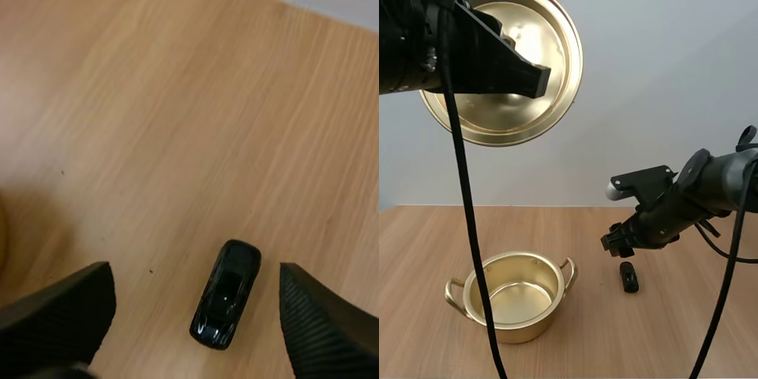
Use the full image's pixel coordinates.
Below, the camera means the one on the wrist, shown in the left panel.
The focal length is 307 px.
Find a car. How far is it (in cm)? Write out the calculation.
Position in the image: (226, 294)
Edges: (205, 345), (246, 243)
Size in pixels = √((246 - 205)² + (345 - 243)²) = 110 px
True size ≈ 6.6 cm
Distance = focal length × true size / size in pixels = 307 × 6.6 / 110 = 18.4 cm
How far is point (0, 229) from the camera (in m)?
0.21
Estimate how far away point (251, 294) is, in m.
0.21
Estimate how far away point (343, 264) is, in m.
0.21
